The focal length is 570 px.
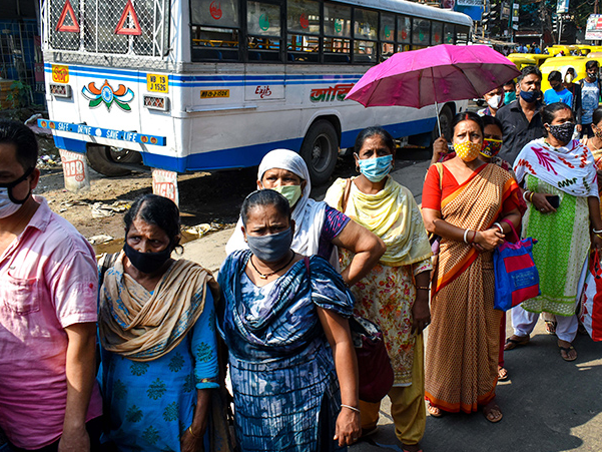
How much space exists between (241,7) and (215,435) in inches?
225

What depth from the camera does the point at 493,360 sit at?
3115 mm

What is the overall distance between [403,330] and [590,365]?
6.29 feet

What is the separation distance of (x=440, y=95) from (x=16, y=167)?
2.94 m

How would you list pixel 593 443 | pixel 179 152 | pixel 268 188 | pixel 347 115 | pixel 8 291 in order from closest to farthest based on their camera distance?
1. pixel 8 291
2. pixel 268 188
3. pixel 593 443
4. pixel 179 152
5. pixel 347 115

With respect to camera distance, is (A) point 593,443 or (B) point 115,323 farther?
(A) point 593,443

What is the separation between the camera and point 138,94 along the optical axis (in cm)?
649

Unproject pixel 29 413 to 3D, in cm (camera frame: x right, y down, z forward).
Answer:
(-90, 62, 195)

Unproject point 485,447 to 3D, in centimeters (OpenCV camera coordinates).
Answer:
(99, 119, 297)

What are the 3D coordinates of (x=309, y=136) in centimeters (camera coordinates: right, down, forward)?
(12, -130, 825)

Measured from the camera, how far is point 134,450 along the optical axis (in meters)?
2.12

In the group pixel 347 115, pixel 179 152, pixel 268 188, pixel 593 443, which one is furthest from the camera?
pixel 347 115

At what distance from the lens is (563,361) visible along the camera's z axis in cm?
386

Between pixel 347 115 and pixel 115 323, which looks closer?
pixel 115 323

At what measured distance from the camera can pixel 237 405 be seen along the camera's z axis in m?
2.11

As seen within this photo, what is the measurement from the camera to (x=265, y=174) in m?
2.43

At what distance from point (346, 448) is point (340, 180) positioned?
1.29m

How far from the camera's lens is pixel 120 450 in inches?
85.0

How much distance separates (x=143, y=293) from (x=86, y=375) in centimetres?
32

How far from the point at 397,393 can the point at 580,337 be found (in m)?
2.24

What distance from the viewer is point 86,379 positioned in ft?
6.29

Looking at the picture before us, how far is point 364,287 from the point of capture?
8.96 feet

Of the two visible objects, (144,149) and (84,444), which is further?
(144,149)
